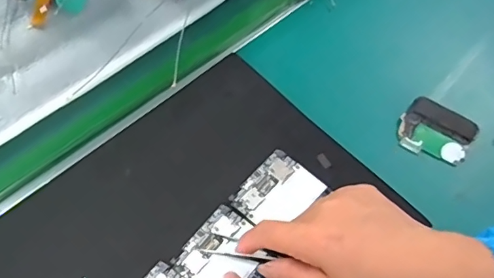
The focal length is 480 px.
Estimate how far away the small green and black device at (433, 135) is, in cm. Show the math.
Opposite edges: (400, 117), (467, 151)
True span ≈ 7.0 cm
Span in pixels = √((467 − 400)² + (151 − 117)²) = 75 px
Distance from the camera = focal length × true span ÷ span in pixels = 480 × 7.0 ÷ 75 = 44.8 cm
